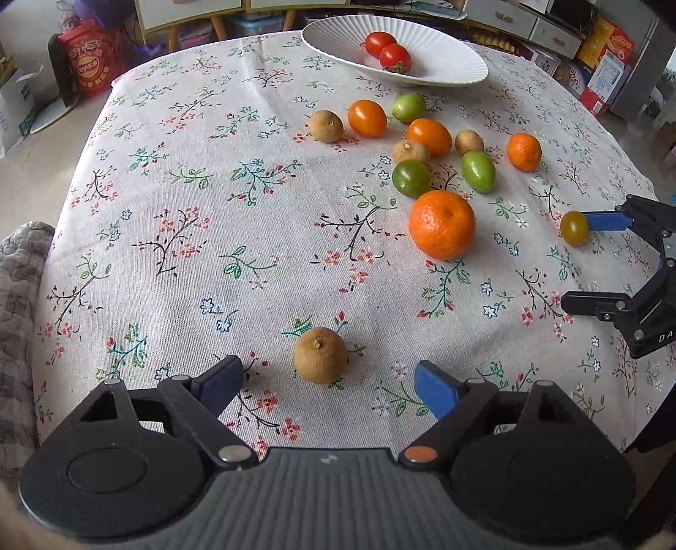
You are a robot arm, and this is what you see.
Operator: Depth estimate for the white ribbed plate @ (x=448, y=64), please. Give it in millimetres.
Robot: 277 millimetres
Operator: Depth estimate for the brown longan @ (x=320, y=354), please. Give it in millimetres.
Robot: 136 millimetres
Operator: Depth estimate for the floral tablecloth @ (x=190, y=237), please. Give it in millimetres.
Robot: 182 millimetres
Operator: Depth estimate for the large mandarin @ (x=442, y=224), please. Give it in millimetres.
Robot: 161 millimetres
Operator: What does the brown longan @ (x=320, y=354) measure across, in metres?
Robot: 0.026 metres
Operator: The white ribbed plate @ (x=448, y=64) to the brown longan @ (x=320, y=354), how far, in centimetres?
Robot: 35.3 centimetres
